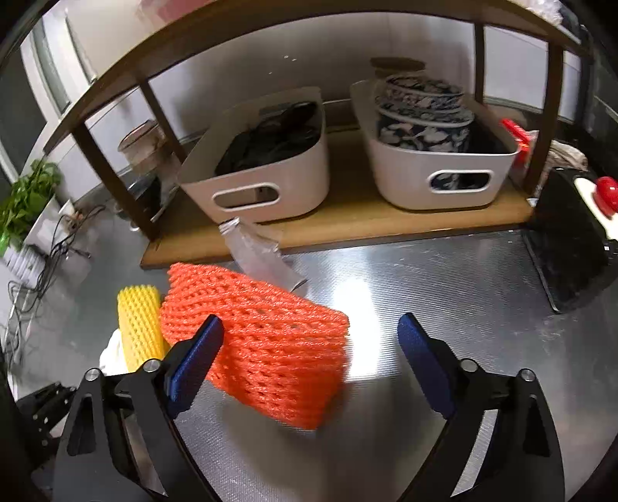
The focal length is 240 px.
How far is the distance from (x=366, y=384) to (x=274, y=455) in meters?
0.076

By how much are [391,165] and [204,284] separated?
15.3 cm

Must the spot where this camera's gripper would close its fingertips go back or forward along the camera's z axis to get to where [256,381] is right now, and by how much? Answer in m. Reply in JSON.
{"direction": "back", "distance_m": 0.021}

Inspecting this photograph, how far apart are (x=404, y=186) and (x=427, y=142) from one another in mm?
42

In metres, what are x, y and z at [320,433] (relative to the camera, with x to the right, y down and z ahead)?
(0.007, 0.110, 0.115)

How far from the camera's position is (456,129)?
0.417 ft

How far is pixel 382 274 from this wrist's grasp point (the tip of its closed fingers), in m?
0.072

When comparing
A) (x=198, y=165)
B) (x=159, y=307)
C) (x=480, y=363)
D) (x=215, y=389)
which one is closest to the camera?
(x=480, y=363)

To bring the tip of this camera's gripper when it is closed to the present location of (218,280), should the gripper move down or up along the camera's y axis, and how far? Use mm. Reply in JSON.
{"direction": "up", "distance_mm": 21}

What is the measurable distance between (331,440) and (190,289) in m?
0.131

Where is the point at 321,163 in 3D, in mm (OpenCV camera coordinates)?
(10, -73, 182)

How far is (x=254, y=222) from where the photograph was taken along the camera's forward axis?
21.9 centimetres

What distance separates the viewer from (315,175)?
184 mm

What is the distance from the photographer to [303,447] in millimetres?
110

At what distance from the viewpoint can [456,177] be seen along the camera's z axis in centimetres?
15.1

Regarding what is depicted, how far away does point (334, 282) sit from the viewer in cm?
17.7

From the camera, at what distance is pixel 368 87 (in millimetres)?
228

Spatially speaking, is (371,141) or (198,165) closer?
(371,141)

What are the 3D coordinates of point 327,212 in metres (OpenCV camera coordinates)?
(0.017, -0.038, 0.213)

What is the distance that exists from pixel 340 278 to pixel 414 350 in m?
0.093

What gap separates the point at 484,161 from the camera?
0.427 feet

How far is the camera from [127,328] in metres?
0.154

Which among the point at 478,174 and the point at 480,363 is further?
the point at 478,174

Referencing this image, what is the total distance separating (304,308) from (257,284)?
2.9 centimetres

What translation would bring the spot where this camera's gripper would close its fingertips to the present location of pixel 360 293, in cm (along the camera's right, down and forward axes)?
(3.6, -0.8, 3.8)

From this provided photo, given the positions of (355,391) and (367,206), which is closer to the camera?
(355,391)

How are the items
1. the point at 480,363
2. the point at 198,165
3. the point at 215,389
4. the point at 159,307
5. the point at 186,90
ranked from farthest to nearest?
1. the point at 186,90
2. the point at 198,165
3. the point at 159,307
4. the point at 215,389
5. the point at 480,363
